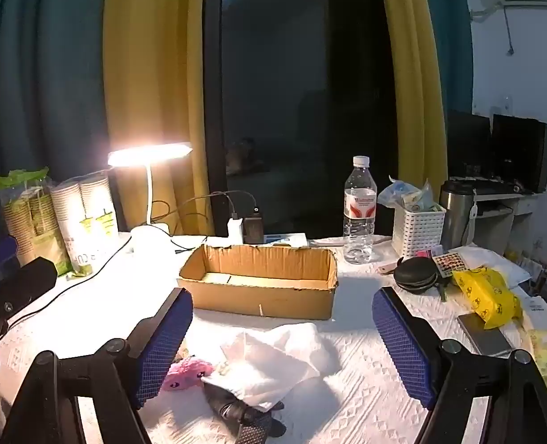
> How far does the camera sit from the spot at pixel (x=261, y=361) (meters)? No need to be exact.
0.29
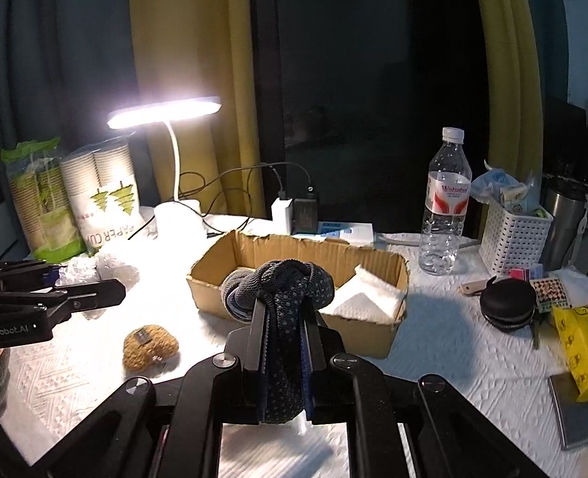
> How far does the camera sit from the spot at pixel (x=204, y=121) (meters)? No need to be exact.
0.61
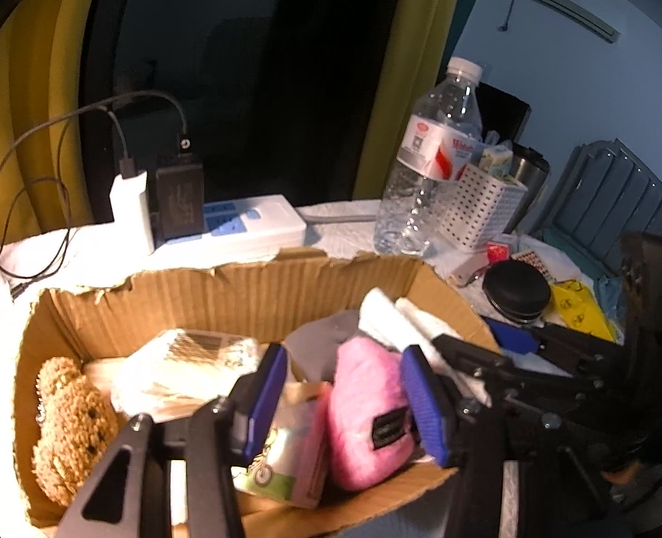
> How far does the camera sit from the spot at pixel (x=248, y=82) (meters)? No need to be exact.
0.54
